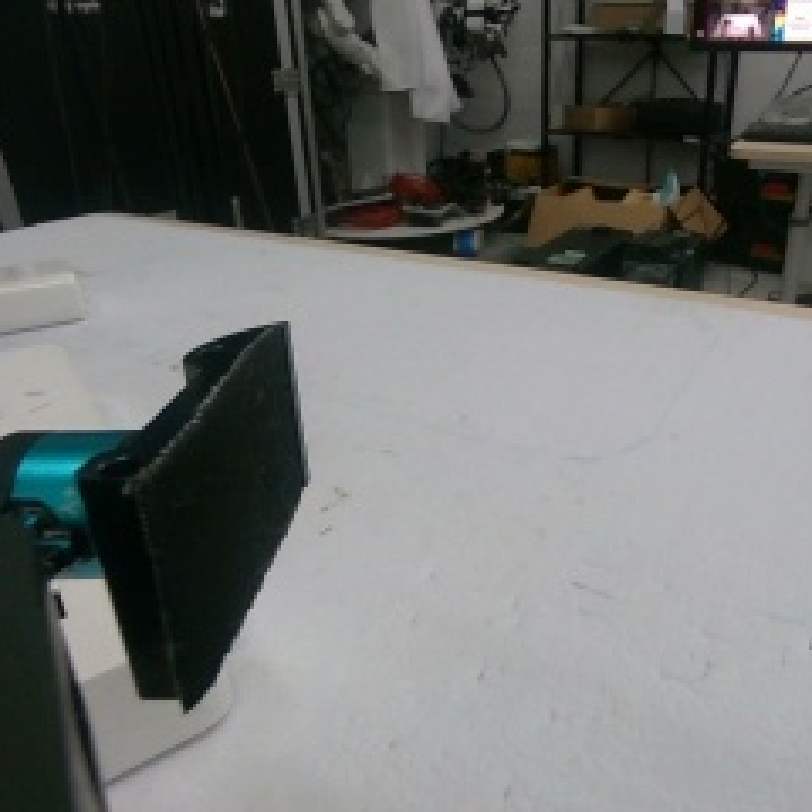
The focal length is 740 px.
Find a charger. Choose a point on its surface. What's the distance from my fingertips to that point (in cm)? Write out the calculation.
Where the fingertips would meet: pixel (572, 447), depth ≈ 11.2 cm
Charger: pixel (21, 296), depth ≈ 40.6 cm
Forward = object depth - fingertip depth = 40.6 - 11.2 = 29.4 cm
Right of the fingertips ≈ -28.3 cm
Down from the fingertips ≈ -6.7 cm
Total distance = √(forward² + right² + down²) = √(29.4² + (-28.3)² + (-6.7)²) = 41.4 cm
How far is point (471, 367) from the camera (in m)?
0.360
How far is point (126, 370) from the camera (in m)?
0.360
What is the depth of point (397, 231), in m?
2.932
